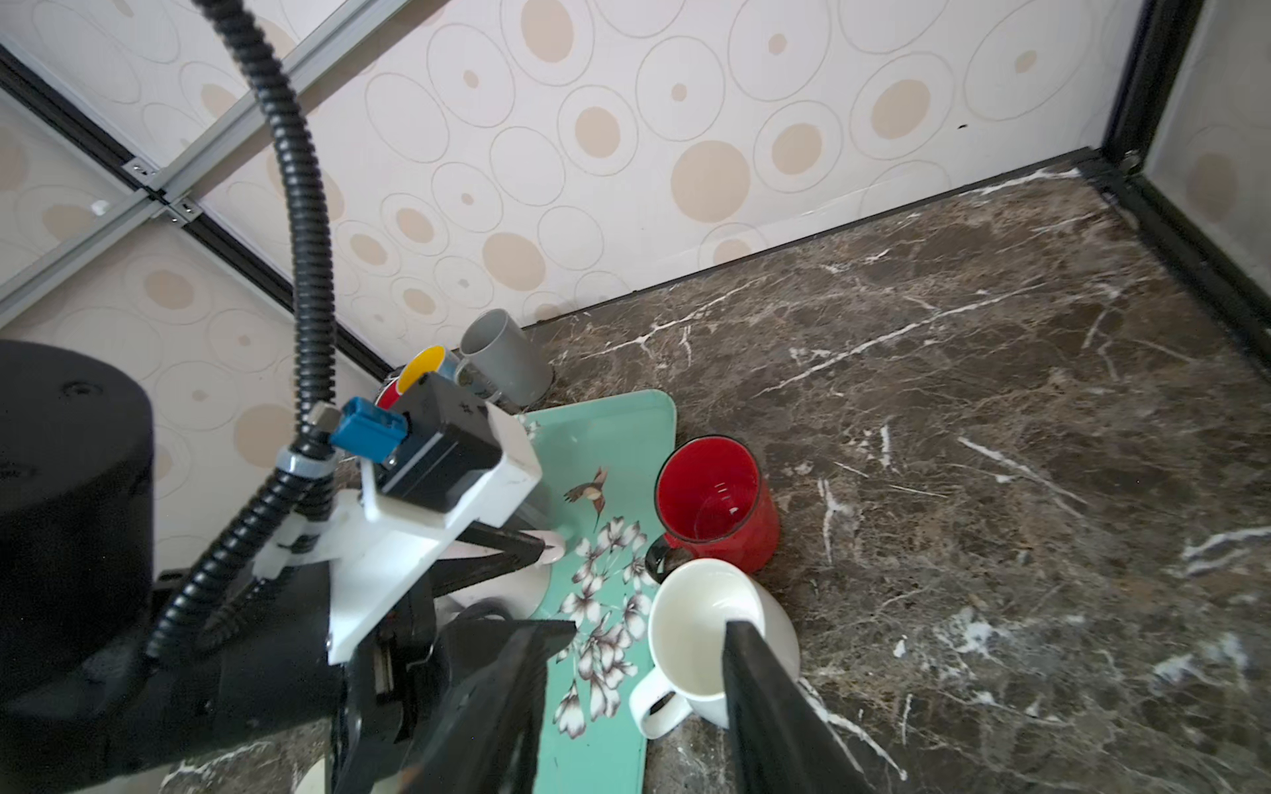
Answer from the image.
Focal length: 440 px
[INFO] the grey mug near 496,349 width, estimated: 3.2 inches
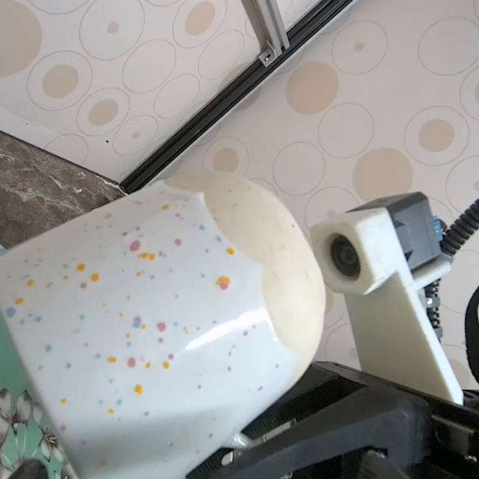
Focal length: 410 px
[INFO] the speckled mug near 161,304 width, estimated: 3.4 inches
